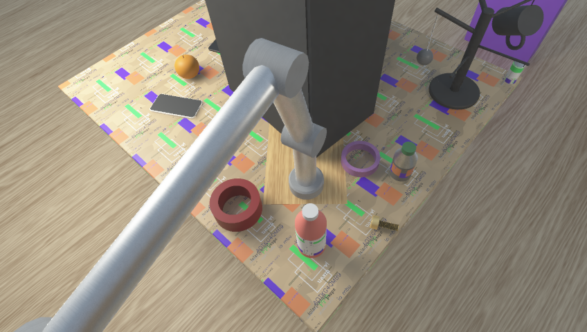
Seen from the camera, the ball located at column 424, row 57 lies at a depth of 953 mm.
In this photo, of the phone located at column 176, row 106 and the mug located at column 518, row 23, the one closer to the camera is the mug.
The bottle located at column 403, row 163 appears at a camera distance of 809 mm.
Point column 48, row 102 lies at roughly 2116 mm from the camera.
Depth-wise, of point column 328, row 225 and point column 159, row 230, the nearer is point column 159, row 230.
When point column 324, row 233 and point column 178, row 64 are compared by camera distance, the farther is point column 178, row 64.
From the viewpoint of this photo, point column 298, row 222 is 696 mm away.
